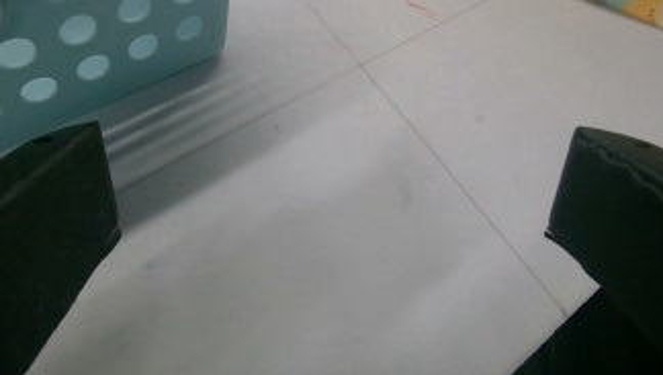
camera to point (x=514, y=248) distance pls -> ~14.9 cm
please estimate depth for point (x=561, y=277) -> ~14.9 cm
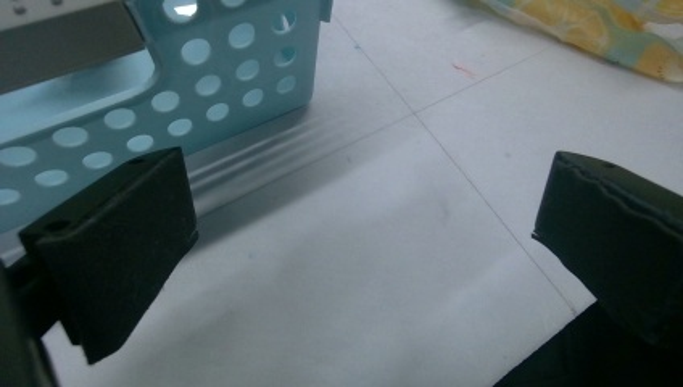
camera to point (x=324, y=178) distance pls -> ~15.1 cm
please estimate depth for point (x=128, y=200) -> ~6.3 cm
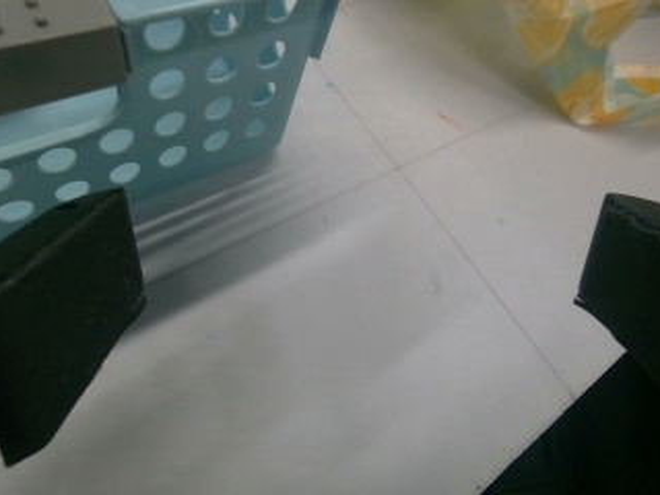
camera to point (x=64, y=411) distance pls -> ~6.7 cm
please estimate depth for point (x=619, y=432) -> ~15.2 cm
